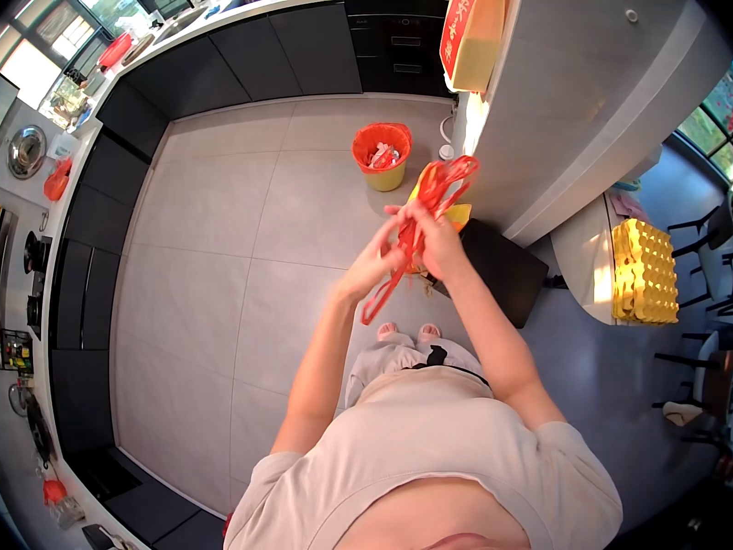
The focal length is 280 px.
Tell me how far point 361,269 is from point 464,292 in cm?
15.2

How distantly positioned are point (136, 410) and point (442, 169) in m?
2.28

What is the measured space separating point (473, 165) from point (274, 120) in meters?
1.86

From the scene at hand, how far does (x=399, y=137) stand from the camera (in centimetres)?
125.0

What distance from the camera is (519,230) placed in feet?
3.47

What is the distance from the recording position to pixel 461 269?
0.37m

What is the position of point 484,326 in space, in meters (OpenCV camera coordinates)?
(0.162, 0.070, 0.358)

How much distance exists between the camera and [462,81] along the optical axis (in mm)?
493

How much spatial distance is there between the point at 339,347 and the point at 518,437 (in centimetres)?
29.2

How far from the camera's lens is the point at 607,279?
68.0 centimetres

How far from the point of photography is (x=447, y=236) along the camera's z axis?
35.8cm

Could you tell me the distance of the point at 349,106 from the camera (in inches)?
64.41

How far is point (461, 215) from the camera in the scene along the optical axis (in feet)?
2.86

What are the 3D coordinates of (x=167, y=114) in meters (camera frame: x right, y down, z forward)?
(-1.666, -1.354, 1.635)

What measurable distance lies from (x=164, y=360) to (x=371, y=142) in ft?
6.09

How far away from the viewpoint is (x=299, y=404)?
37.9 centimetres

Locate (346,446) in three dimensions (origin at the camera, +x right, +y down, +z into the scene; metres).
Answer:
(-0.018, 0.164, 0.234)

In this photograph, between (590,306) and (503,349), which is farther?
(590,306)

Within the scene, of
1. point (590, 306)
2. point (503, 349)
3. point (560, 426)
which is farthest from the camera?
point (590, 306)

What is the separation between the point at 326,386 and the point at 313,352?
5.7 cm

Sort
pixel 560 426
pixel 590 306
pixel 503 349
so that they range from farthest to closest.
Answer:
pixel 590 306 > pixel 503 349 > pixel 560 426
